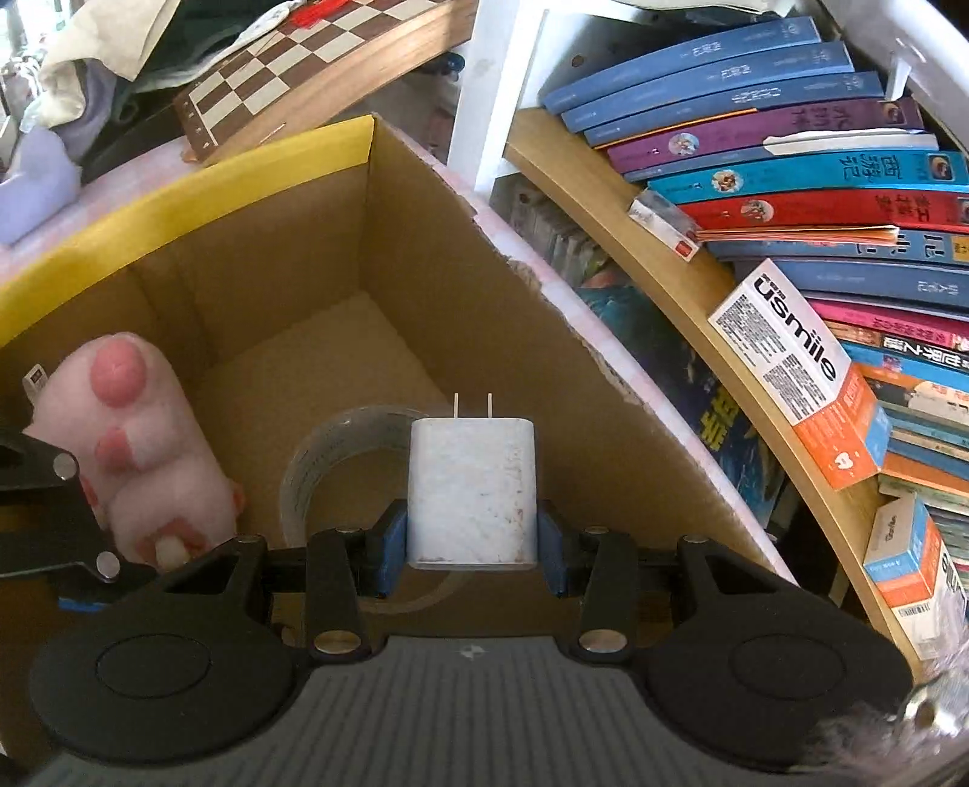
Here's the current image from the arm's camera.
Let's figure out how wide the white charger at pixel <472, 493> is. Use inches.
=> Probably around 1.5 in.
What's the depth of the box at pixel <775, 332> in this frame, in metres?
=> It's 0.211 m away.
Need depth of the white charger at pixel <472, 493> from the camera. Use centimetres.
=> Looks like 13.1 cm.
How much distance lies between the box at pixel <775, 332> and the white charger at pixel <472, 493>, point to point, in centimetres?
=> ~20.1 cm
